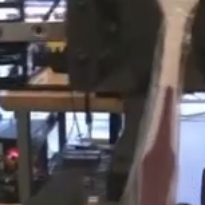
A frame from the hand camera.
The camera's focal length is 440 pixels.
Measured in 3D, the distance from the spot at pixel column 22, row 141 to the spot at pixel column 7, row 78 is 181.6cm.
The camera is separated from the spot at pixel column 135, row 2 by 17.9cm.
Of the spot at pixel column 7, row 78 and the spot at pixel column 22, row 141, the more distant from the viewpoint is the spot at pixel column 22, row 141.
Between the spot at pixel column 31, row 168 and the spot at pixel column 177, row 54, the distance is 200.3cm.
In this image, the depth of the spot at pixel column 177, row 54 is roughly 13.3cm.
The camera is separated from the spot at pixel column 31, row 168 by 207.5cm.
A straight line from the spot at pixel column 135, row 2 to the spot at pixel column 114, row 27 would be 2.0cm long.
